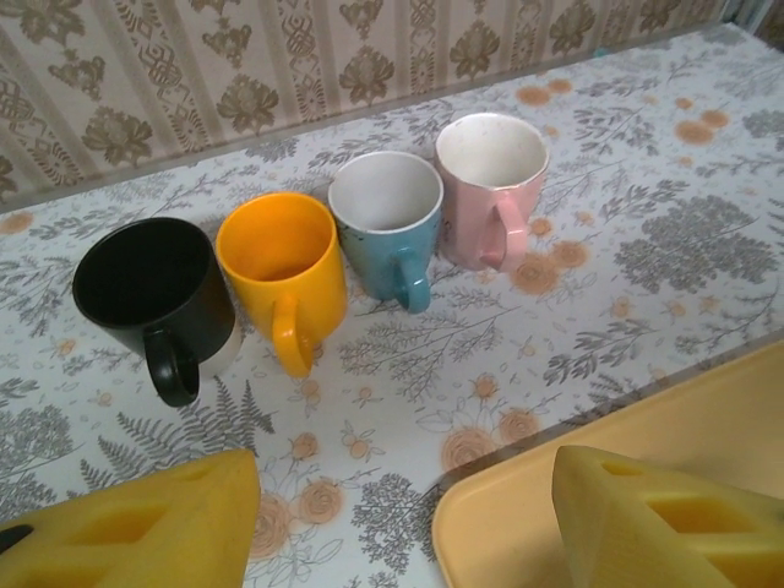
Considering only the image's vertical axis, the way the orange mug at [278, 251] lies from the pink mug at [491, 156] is down.
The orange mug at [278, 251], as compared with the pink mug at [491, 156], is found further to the left in the image.
